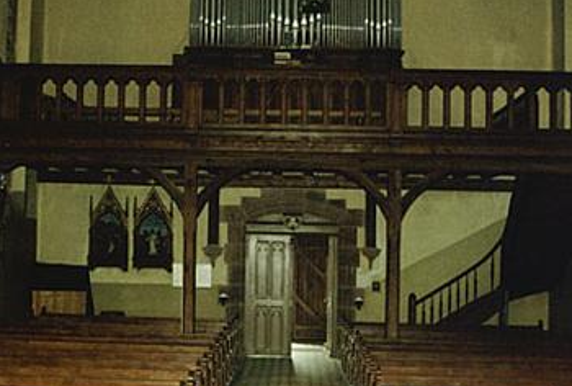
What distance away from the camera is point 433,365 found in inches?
407

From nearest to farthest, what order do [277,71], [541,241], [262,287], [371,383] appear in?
[371,383] < [277,71] < [541,241] < [262,287]

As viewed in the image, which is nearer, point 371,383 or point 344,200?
point 371,383

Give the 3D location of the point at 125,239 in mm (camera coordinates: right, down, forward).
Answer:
(-2735, 792, 17961)

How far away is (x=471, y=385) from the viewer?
9314 mm

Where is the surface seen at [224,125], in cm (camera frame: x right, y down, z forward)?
(-78, -86, 1342)

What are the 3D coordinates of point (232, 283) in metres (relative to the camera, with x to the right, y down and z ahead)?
(-0.91, 1.56, 18.20)

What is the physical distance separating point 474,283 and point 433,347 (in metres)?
6.07

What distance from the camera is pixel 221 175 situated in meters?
14.2

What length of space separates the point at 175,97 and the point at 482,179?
17.8ft

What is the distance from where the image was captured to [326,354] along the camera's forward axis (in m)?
19.4

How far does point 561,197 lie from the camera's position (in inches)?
590

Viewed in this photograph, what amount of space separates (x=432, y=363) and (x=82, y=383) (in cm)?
360

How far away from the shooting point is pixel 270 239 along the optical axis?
743 inches

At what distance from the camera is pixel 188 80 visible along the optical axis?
13.5 m

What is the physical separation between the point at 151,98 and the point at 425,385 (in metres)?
9.92

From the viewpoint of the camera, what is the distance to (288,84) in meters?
14.5

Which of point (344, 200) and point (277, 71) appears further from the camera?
point (344, 200)

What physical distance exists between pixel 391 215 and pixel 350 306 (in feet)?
15.4

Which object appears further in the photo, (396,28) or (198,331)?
(396,28)

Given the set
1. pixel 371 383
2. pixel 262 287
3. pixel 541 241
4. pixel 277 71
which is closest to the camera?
pixel 371 383

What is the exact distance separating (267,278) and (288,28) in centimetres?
462

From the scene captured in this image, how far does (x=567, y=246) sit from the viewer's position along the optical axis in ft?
51.5
